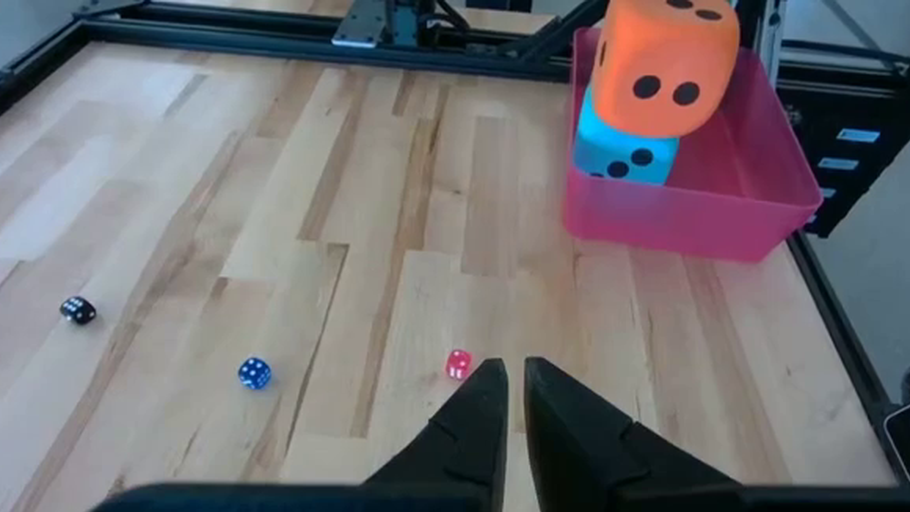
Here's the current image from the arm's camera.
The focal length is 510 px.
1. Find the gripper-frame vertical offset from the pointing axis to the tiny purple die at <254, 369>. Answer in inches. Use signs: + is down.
+3.9
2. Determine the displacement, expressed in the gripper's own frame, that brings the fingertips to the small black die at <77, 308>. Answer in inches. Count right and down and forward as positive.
(-10.5, +2.8, +8.1)
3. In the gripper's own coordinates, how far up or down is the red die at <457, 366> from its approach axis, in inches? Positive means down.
+4.1
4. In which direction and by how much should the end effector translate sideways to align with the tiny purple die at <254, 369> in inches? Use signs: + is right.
-5.6
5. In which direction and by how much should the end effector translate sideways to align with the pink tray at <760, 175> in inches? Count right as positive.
+9.8
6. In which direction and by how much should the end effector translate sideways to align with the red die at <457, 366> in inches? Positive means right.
-0.8
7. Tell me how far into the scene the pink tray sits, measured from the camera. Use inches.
17.8
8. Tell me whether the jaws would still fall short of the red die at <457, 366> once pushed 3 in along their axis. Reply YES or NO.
YES
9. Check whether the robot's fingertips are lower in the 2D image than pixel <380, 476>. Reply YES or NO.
NO
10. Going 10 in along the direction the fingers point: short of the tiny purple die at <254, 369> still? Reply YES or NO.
NO
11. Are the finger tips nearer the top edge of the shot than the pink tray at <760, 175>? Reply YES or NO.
NO
